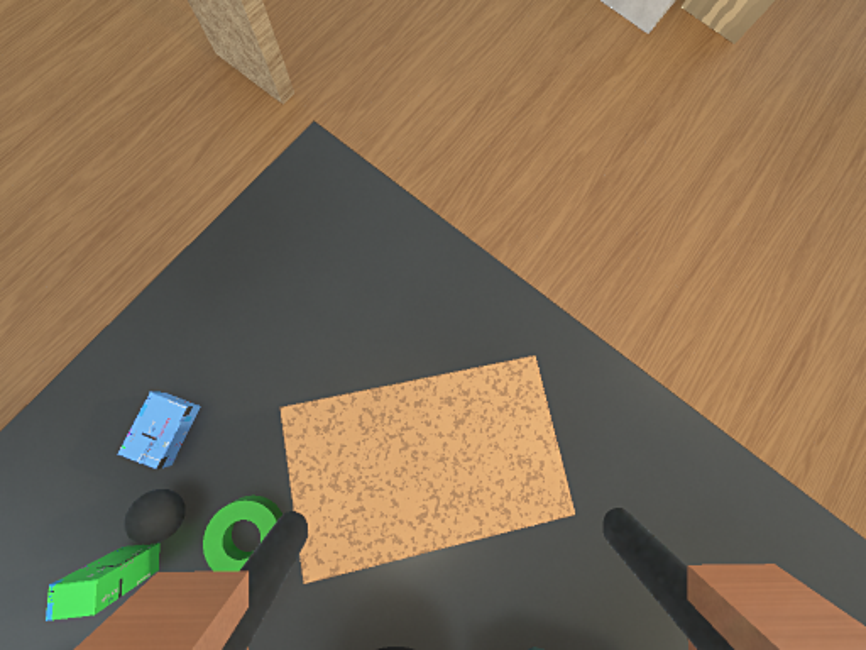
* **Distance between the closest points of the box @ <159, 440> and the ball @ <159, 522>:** 1.7 cm
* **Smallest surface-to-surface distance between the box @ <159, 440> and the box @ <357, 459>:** 9.4 cm
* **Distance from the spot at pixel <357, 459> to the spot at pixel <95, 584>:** 19.7 cm
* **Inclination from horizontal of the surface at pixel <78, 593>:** 0°
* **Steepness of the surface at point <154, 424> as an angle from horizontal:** 0°
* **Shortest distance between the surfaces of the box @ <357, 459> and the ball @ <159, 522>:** 10.5 cm
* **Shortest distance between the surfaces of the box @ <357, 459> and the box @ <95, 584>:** 13.7 cm
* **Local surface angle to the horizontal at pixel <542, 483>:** 0°
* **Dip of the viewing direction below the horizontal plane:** 78°
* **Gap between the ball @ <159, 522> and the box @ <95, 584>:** 0.7 cm
